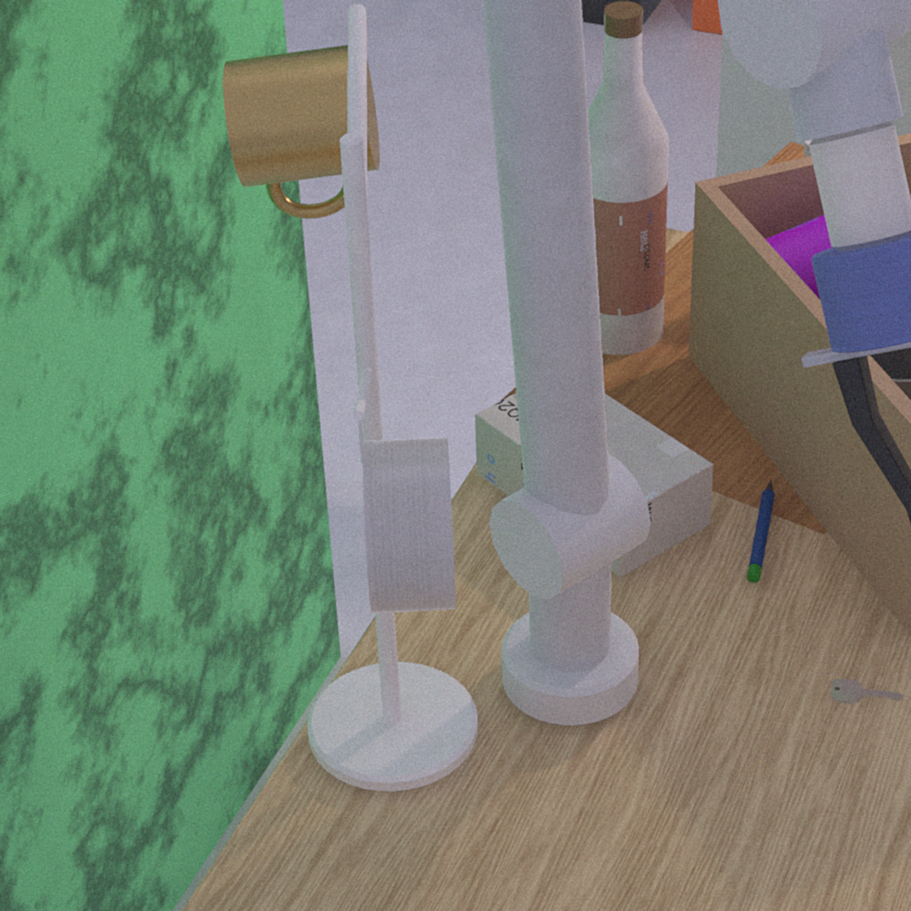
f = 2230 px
Estimate depth: the pen at pixel [761, 534]. Report lengths in m. Number only.

1.68

how far between the key at pixel [856, 691] and the pen at pixel [761, 534]
Report lengths in m. Number only.

0.17

Which is at less depth: the spot at [688, 281] or the key at pixel [856, 691]?

key at pixel [856, 691]

The mug at pixel [292, 122] is less than 0.7 meters from camera, true?

no

Could you estimate how far the spot at [860, 691] is from the camera, in m? Number only.

1.55

I'd like the distance from the camera to the spot at [796, 324]. Report lengths in m. Number only.

1.66

Which of the spot at [142, 462] and the spot at [699, 456] is the camera farther from?

spot at [142, 462]

